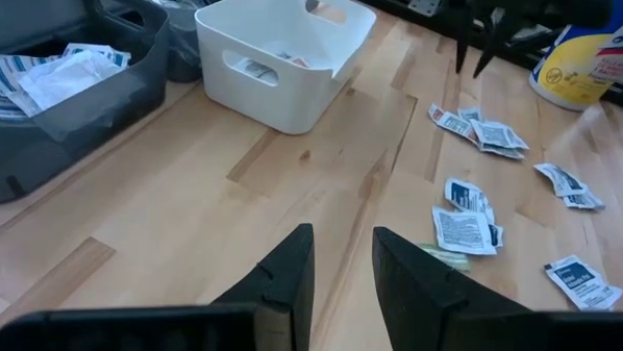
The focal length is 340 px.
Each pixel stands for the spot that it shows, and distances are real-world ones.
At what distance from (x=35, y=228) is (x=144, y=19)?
0.21m

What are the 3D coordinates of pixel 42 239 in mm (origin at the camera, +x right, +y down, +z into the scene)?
(-191, 45, 239)

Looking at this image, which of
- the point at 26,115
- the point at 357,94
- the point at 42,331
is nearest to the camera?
the point at 42,331

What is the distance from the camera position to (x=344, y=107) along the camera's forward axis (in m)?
0.42

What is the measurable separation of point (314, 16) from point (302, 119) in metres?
0.20

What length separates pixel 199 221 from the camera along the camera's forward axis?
0.897ft

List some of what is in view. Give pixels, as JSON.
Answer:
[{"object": "square white plastic tray", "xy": [282, 53]}]

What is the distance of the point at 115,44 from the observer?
364 millimetres

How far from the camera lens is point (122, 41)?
1.170 ft

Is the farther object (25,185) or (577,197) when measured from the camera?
(577,197)

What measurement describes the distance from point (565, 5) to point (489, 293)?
1.100 feet

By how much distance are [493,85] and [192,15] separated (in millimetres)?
469

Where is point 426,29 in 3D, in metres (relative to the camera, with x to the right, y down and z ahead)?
(0.225, -0.285, 0.658)

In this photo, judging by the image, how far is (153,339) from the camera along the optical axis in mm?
36

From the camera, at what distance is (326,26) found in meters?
0.48

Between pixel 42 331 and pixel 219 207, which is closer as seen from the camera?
pixel 42 331

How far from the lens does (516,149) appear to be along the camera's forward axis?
1.436 ft

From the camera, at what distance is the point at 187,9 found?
366 millimetres
